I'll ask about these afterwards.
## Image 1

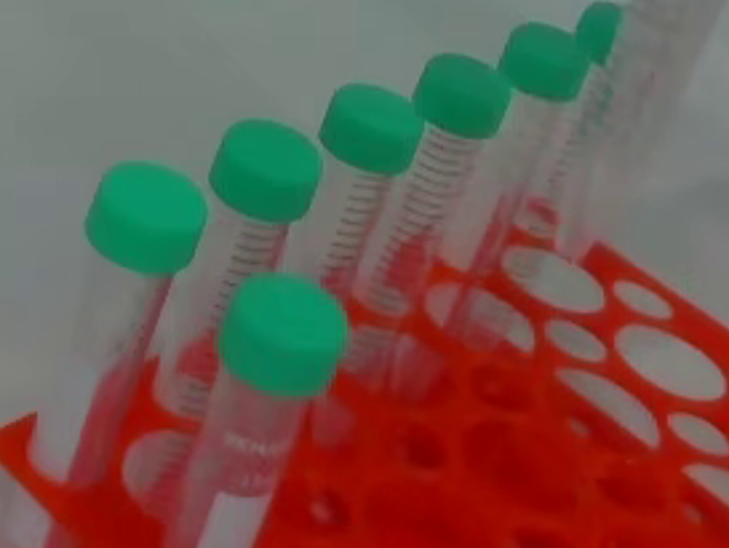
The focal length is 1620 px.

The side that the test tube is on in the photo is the left.
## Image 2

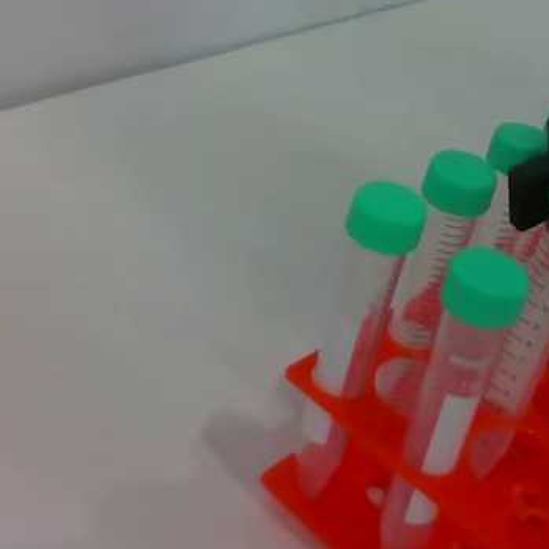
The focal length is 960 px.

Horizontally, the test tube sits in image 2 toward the right.
